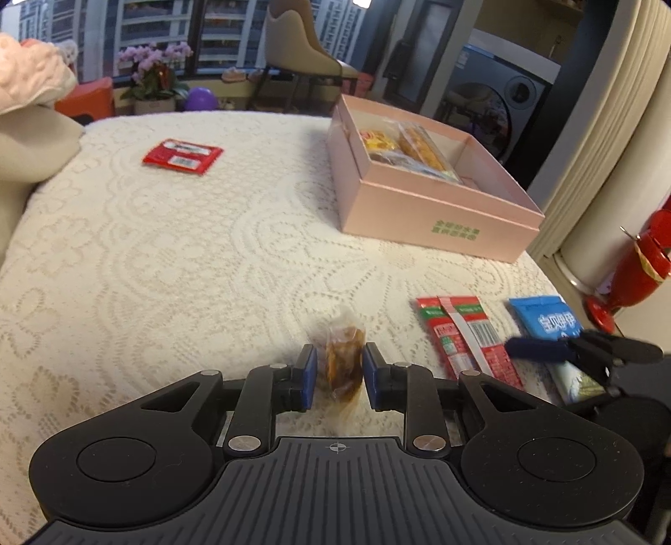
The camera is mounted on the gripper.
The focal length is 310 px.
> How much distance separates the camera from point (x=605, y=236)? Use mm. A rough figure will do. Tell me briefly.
Roughly 1127 mm.
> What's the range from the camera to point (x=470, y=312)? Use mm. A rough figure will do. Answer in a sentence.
Point (x=470, y=312) sits about 223 mm away.
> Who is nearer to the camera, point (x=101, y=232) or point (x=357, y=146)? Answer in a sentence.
Point (x=101, y=232) is nearer.
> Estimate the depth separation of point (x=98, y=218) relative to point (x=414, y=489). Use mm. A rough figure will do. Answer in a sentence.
It's 146 mm farther away.
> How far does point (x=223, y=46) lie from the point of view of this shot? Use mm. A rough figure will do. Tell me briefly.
1559 mm, roughly.
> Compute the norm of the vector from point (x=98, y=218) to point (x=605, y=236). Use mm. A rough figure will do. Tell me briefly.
Around 1797 mm, point to point.
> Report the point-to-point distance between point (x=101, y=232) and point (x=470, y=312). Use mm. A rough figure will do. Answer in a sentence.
It's about 286 mm.
